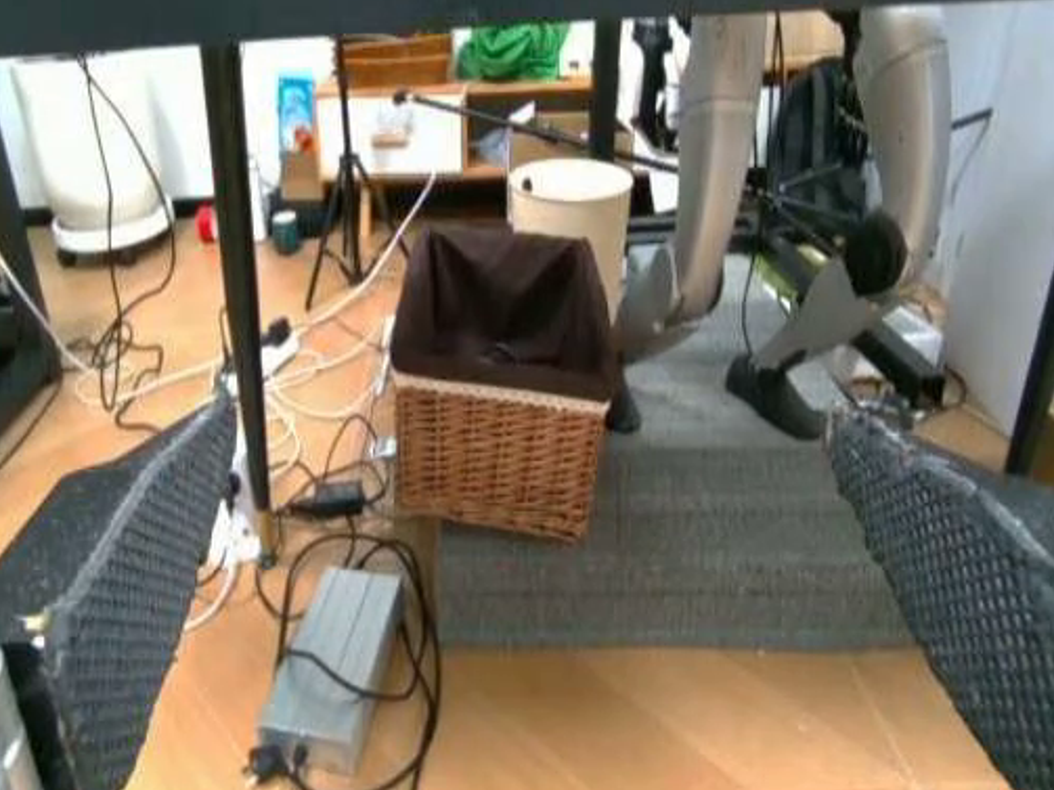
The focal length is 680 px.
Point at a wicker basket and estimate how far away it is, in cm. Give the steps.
Position in the image: (489, 455)
Endpoints: (398, 442), (595, 473)
Size in the image = √((595 - 398)² + (473 - 442)²) = 199 px
Physical size ≈ 28.5 cm
Distance = focal length × physical size / size in the image = 680 × 28.5 / 199 = 97.4 cm
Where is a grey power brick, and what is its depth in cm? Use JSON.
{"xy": [348, 627], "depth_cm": 99.8}
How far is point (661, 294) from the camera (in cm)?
104.7
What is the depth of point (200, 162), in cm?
253.2
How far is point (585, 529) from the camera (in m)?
1.017
